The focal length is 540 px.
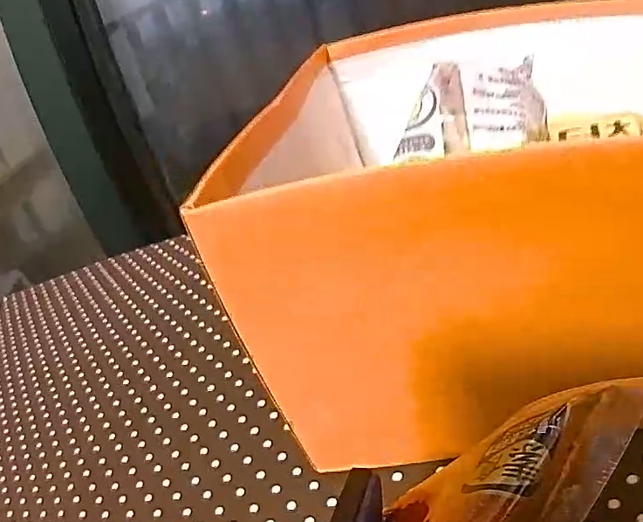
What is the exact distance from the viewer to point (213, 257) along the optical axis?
0.153 m

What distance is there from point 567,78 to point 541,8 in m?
0.054

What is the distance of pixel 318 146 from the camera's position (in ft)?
0.920

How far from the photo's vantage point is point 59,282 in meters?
0.509

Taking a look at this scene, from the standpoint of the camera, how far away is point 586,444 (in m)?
0.082

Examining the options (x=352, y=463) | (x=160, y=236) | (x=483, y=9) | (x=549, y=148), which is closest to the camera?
(x=549, y=148)

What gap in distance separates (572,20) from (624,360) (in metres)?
0.256

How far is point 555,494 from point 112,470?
0.809 feet

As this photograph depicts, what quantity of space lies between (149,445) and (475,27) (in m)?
0.317

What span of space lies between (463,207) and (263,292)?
2.47 inches

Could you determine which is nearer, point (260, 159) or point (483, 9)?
point (260, 159)

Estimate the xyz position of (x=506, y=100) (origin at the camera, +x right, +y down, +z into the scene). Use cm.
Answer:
(6.4, -6.1, 18.4)

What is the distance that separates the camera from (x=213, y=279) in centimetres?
15.9

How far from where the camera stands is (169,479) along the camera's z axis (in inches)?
9.41

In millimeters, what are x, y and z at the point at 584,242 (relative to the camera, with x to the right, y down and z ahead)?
(67, -6, 127)

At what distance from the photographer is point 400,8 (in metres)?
0.533

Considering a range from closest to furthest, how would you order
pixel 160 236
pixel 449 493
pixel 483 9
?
pixel 449 493 < pixel 483 9 < pixel 160 236

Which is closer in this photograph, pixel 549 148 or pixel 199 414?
pixel 549 148

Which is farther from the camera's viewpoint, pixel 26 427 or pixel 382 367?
pixel 26 427

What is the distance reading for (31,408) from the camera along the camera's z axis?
0.340m

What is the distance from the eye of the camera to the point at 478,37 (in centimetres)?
32.5

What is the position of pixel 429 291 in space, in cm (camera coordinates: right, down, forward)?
(3.0, 0.8, 14.5)

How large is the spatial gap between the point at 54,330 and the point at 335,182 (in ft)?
1.260
